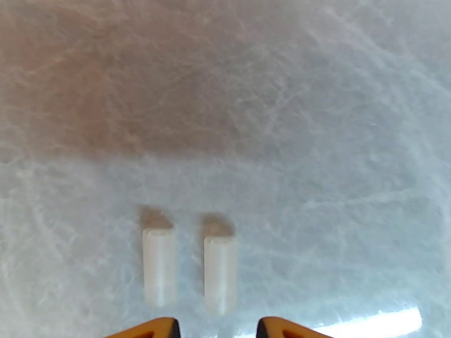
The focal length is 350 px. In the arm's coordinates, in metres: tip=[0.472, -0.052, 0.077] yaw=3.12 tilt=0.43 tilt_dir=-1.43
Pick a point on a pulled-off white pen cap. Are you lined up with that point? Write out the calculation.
Pulled-off white pen cap: at (221, 250)
Spot straight below the gripper: (202, 246)
Gap right in the image ≈ 0.009 m
Gap up in the image ≈ -0.003 m
Image right, in the arm's axes = (cos(yaw), sin(yaw)) = (cos(3.12), sin(3.12)) = (-1.000, 0.022)
Image up, in the arm's axes = (-sin(yaw), cos(yaw)) = (-0.022, -1.000)
Move = gap right · image right + gap up · image up = 0.009 · (-1.000, 0.022) + (-0.003) · (-0.022, -1.000) = (-0.009, 0.003) m
New position = tip + move = (0.472, -0.052) + (-0.009, 0.003) = (0.463, -0.049) m
Length of the move = √((-0.009)² + 0.003²) = 0.009 m
Lined up (within 0.02 m)? 0.009 < 0.02, so yes
